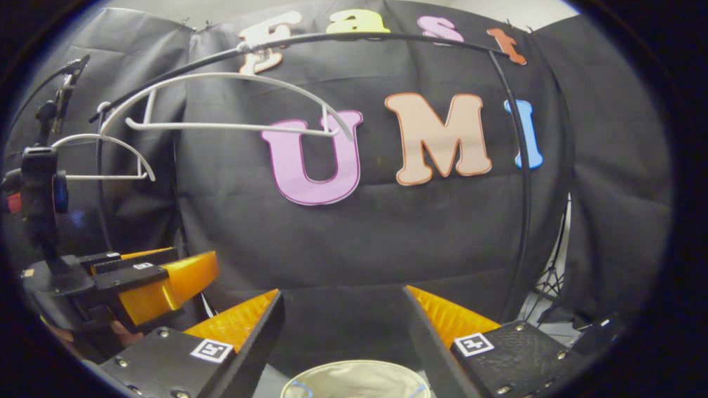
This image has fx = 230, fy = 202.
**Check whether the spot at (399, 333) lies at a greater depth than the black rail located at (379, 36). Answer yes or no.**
Yes

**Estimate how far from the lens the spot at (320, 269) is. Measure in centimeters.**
62.4 cm

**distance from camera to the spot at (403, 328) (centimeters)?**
63.6 cm

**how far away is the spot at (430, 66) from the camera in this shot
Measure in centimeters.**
60.5 cm

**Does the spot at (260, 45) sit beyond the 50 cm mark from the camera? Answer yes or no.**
No

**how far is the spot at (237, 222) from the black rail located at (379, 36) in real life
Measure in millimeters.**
641 mm

